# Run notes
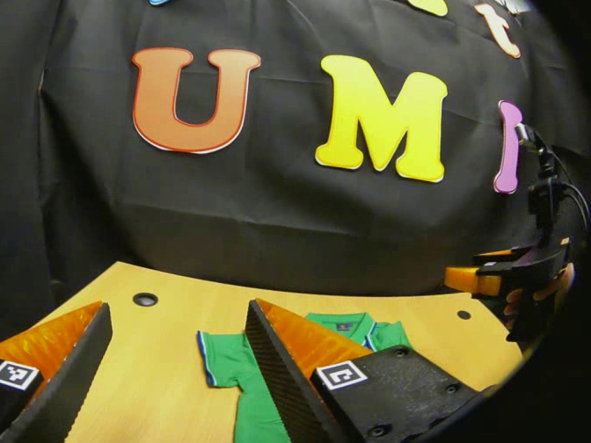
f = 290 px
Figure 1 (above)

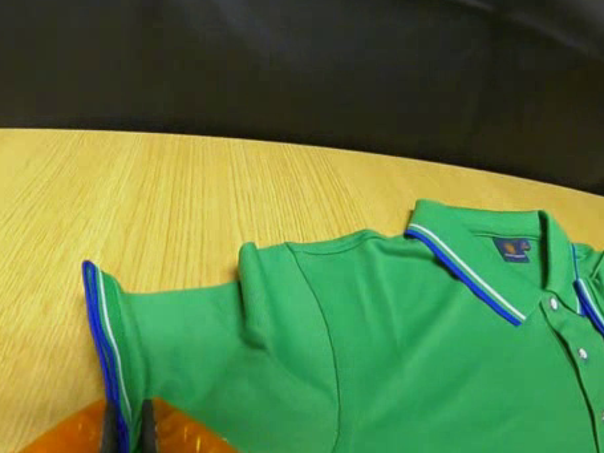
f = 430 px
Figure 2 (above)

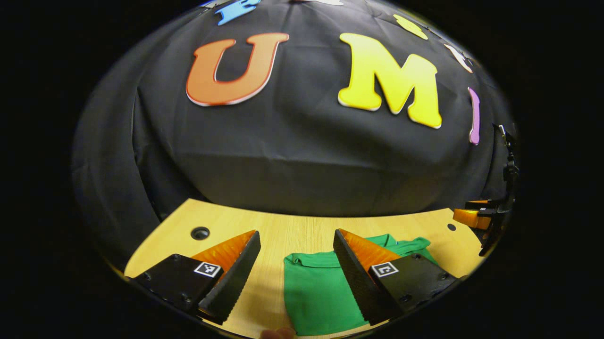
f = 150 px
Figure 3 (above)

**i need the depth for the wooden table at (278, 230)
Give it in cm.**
34.1 cm

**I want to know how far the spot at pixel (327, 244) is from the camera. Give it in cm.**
30.6 cm

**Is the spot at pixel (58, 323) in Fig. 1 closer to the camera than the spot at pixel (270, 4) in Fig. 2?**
Yes

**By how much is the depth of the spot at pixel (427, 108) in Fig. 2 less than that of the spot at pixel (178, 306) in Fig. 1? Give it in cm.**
11.5 cm

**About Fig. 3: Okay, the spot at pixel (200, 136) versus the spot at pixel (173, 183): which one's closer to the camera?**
The spot at pixel (200, 136)

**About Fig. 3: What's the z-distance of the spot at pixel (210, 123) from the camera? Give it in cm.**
31.8 cm

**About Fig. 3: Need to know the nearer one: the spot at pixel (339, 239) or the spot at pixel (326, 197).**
The spot at pixel (339, 239)

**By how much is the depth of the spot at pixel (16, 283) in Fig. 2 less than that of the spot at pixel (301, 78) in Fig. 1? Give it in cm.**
40.1 cm

